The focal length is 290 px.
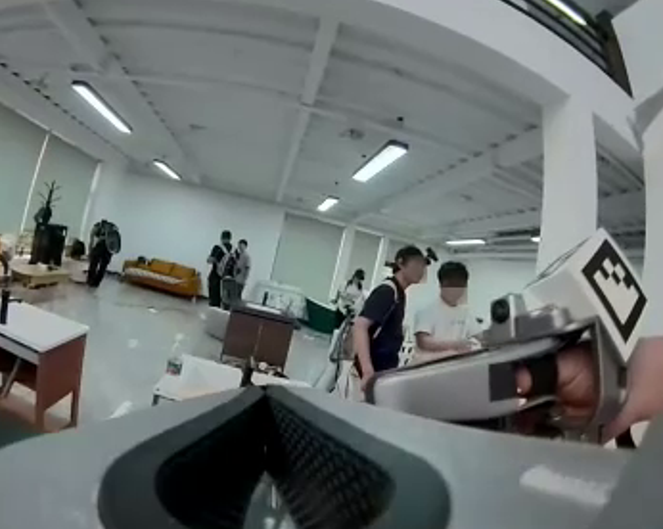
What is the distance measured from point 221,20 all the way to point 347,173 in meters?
2.851

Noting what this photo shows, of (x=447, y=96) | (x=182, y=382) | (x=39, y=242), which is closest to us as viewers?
(x=182, y=382)

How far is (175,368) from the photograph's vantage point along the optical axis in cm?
103.0

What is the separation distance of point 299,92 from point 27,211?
185.42 inches

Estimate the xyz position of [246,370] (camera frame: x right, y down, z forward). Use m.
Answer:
(-0.337, 0.444, 1.123)

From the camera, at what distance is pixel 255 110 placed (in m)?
2.838

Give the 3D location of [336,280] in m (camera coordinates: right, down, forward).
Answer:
(0.084, 0.274, 4.906)

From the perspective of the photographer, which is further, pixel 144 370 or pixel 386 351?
pixel 144 370

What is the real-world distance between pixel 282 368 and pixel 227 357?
697 mm

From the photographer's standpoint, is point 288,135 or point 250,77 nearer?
point 250,77

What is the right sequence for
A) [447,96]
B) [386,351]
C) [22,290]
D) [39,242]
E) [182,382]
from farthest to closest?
[39,242]
[22,290]
[447,96]
[386,351]
[182,382]

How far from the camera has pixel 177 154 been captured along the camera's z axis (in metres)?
4.069

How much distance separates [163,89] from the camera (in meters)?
2.474

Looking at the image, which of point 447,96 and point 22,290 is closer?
point 447,96

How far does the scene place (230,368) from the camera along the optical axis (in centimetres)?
145.0

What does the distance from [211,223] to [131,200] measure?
1.553m

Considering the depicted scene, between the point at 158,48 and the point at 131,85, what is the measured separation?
838mm

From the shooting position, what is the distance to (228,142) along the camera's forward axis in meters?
3.753

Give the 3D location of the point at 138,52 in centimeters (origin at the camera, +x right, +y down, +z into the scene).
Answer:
(-166.4, -194.7, 185.1)

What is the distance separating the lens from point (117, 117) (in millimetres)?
2576

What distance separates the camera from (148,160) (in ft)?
13.368

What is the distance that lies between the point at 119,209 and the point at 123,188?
1.279 ft

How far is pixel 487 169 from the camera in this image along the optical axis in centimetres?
290.1
